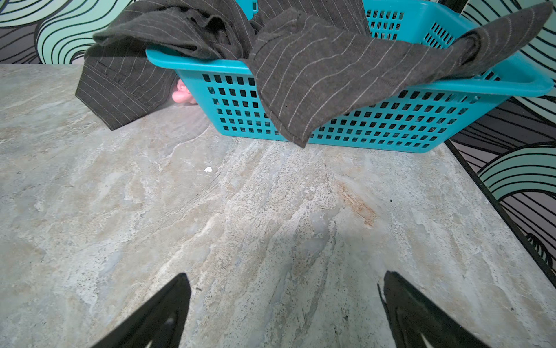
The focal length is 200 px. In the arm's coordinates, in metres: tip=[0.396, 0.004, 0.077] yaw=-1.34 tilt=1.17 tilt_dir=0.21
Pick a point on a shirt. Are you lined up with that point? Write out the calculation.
Shirt: at (316, 69)
Spot straight below the gripper: (277, 307)
Gap right in the picture: about 0.024 m
Gap up in the picture: about 0.129 m
Picture right, in the arm's axes = (cos(yaw), sin(yaw)) = (cos(-1.34), sin(-1.34)) = (0.229, -0.973)
Picture up, in the arm's axes = (-sin(yaw), cos(yaw)) = (0.973, 0.229)
Move = gap right * picture right + gap up * picture up = 0.024 * (0.229, -0.973) + 0.129 * (0.973, 0.229) = (0.131, 0.006) m
Goal = tip + move = (0.396, 0.004) + (0.131, 0.006) = (0.527, 0.010) m
Length of the move = sqrt(0.131^2 + 0.006^2) = 0.131 m
Lined up (within 0.02 m)? 0.131 >= 0.02, so no
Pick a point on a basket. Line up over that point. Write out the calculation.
Basket: at (391, 120)
Spot straight below the gripper: (277, 307)
Gap right in the picture: about 0.114 m
Gap up in the picture: about 0.146 m
Picture right, in the arm's axes = (cos(yaw), sin(yaw)) = (cos(-1.34), sin(-1.34)) = (0.229, -0.973)
Picture up, in the arm's axes = (-sin(yaw), cos(yaw)) = (0.973, 0.229)
Move = gap right * picture right + gap up * picture up = 0.114 * (0.229, -0.973) + 0.146 * (0.973, 0.229) = (0.168, -0.077) m
Goal = tip + move = (0.396, 0.004) + (0.168, -0.077) = (0.564, -0.073) m
Length of the move = sqrt(0.168^2 + (-0.077)^2) = 0.185 m
Lined up already (within 0.02 m)? 0.185 >= 0.02, so no
